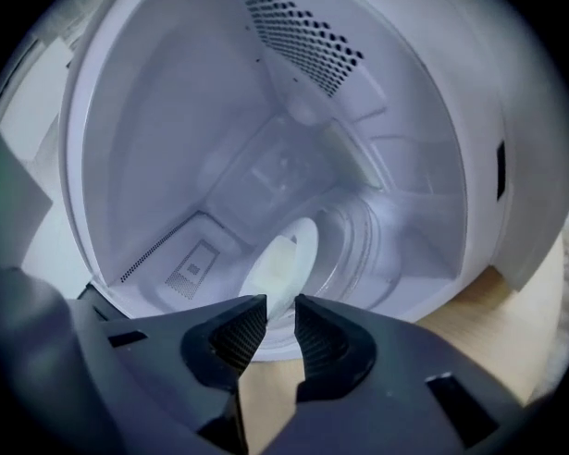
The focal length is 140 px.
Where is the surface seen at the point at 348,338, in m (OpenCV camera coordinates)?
(0.029, 0.050, 0.051)

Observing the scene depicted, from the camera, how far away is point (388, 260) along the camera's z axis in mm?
100

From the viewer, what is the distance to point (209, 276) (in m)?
0.258

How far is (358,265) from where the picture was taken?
0.115 m

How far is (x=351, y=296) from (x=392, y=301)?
34mm

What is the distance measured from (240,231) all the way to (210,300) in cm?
18.2

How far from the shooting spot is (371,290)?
0.309 feet

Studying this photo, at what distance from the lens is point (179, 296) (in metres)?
0.187

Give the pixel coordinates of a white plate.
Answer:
(282,260)

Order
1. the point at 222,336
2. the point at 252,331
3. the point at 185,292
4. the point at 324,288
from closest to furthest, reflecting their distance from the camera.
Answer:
the point at 222,336, the point at 252,331, the point at 324,288, the point at 185,292

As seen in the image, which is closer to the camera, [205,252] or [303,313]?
[303,313]

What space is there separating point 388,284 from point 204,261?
1.020 feet

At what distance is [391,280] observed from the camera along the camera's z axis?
0.088 metres

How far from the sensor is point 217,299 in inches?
9.27

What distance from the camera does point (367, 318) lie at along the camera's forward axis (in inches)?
2.53

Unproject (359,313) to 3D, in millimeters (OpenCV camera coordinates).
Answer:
(45, 51, 71)

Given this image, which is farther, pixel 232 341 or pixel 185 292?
pixel 185 292
